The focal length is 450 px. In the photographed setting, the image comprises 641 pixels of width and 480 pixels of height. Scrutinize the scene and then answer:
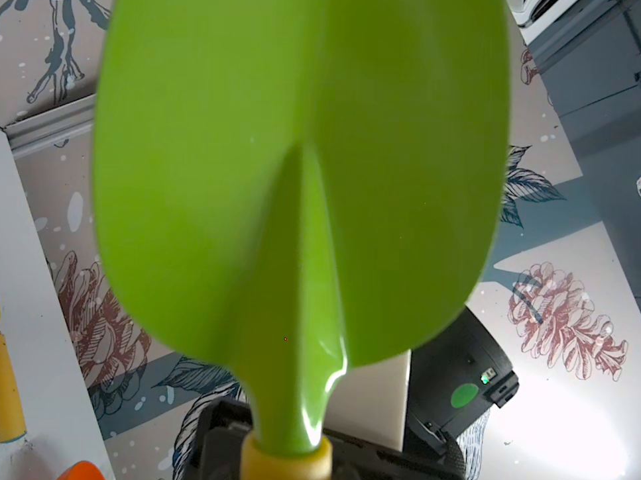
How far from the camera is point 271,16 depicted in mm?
61

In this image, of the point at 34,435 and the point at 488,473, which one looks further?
the point at 488,473

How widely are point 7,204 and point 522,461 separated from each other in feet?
3.034

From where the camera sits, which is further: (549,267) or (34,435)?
(549,267)

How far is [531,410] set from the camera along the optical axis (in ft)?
2.707

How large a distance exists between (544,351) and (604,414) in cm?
15.0

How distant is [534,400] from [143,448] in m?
0.685

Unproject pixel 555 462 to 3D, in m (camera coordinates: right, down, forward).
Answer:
(0.411, 0.368, 0.827)

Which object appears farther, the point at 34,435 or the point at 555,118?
the point at 555,118

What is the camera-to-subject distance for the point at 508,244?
84.1 centimetres

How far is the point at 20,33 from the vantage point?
0.578m

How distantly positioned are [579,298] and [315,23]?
92.5 centimetres

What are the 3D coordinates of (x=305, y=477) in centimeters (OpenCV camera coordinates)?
(-0.3, 3.8, 7.6)

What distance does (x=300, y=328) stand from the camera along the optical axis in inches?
3.04

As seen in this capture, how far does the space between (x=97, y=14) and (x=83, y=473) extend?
0.570 metres

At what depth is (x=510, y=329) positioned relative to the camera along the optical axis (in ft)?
2.722

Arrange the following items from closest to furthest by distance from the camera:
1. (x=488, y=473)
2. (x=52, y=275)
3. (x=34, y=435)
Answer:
1. (x=34, y=435)
2. (x=52, y=275)
3. (x=488, y=473)

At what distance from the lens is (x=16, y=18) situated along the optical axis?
0.552 meters

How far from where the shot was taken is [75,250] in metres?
0.743

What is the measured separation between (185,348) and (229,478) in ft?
0.088

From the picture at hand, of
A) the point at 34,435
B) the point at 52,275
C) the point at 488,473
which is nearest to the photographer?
the point at 34,435

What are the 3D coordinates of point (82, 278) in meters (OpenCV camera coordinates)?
(-0.414, 0.062, 0.741)

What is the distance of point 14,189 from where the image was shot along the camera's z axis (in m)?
0.647
